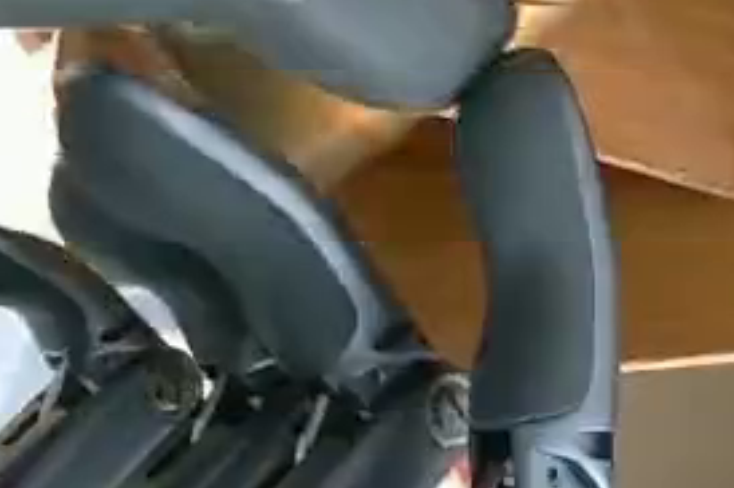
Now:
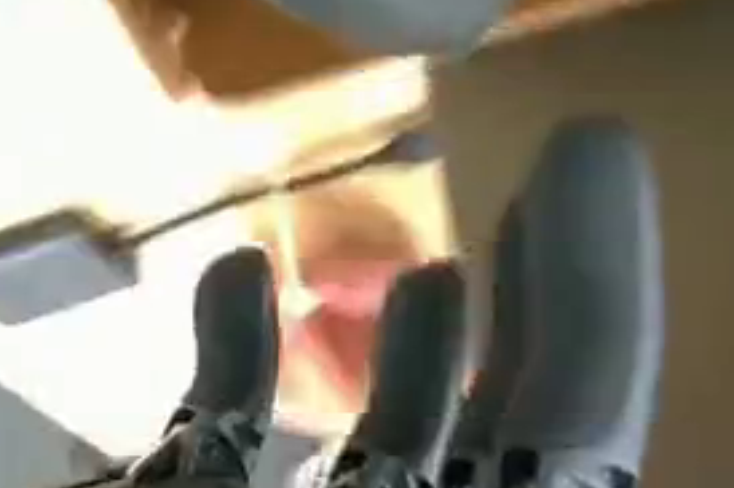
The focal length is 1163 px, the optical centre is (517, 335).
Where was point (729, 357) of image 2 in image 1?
out of view
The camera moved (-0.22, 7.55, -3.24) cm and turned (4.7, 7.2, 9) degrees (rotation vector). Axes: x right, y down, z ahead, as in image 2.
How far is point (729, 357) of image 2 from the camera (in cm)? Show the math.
Match in image 1: out of view, so can't triangulate
Depth by eye ≈ 30.3 cm
